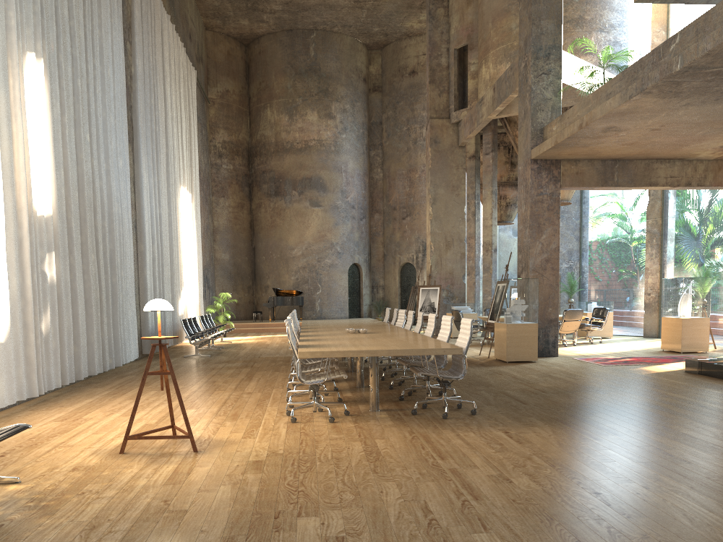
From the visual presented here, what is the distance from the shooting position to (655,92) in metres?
8.66

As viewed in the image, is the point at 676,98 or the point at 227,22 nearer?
the point at 676,98

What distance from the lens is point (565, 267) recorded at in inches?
761

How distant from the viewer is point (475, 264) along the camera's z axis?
67.5 ft

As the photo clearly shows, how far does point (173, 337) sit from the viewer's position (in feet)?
17.6

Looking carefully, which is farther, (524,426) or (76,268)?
(76,268)

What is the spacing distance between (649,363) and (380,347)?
6899 mm

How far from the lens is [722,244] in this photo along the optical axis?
112 ft

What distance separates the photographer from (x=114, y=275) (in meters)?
11.4

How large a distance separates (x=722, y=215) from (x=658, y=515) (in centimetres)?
3455

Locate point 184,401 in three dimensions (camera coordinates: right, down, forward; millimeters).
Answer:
(-2220, 1624, 7795)

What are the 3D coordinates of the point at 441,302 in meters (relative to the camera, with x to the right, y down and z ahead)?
(2.44, 0.97, 19.46)

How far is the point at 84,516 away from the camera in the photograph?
3622mm

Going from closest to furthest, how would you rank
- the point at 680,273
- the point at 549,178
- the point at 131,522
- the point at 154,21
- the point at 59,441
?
the point at 131,522, the point at 59,441, the point at 549,178, the point at 154,21, the point at 680,273

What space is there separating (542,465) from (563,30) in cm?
1364

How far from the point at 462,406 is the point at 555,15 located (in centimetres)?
889

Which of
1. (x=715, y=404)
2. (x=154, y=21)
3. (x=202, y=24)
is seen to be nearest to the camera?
(x=715, y=404)

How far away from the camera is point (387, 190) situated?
1087 inches

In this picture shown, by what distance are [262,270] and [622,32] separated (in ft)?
51.7

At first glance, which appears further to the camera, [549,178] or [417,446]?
[549,178]

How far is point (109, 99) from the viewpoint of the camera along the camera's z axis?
1184 centimetres

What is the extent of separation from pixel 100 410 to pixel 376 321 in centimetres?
653

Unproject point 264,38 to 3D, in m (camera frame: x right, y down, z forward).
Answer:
(-3.81, -9.06, 26.44)
